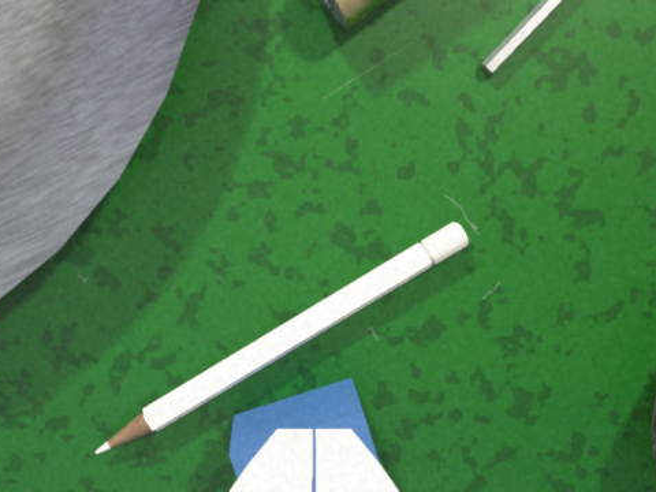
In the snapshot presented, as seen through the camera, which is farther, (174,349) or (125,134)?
(174,349)

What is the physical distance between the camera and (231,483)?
219mm

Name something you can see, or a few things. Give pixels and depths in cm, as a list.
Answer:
- block (299,413): 20.2 cm
- pencil (293,334): 20.5 cm

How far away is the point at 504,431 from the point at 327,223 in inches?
3.26

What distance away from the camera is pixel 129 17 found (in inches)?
7.06

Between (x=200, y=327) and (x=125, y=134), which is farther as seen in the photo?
(x=200, y=327)

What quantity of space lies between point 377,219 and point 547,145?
5.2 centimetres

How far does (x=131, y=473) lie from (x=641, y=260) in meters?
0.16

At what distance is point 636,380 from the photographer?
223 mm

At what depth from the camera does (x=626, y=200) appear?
214 mm

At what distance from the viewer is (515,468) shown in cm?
22.5

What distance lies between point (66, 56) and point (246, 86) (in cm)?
4.6

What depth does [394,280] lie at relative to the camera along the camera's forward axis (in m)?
0.20

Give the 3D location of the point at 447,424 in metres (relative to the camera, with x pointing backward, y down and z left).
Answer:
(-0.221, 0.053, -0.036)

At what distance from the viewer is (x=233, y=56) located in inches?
7.84

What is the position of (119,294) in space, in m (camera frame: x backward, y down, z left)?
(-0.207, 0.014, 0.058)

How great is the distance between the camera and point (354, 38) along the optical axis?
201 millimetres
